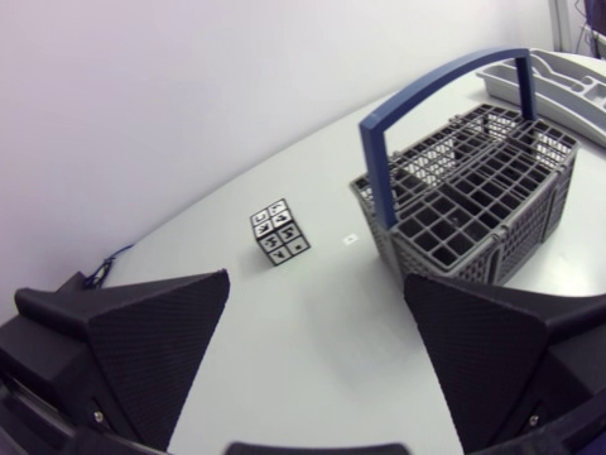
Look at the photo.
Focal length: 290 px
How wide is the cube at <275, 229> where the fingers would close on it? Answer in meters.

Approximately 0.057 m.

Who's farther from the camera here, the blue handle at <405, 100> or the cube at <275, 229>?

The cube.

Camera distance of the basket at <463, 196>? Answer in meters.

Approximately 0.214 m.

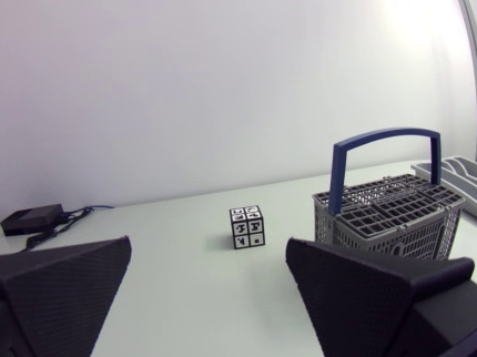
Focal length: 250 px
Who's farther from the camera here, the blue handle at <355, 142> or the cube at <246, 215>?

The cube.

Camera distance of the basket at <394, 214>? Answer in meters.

Approximately 0.256 m.

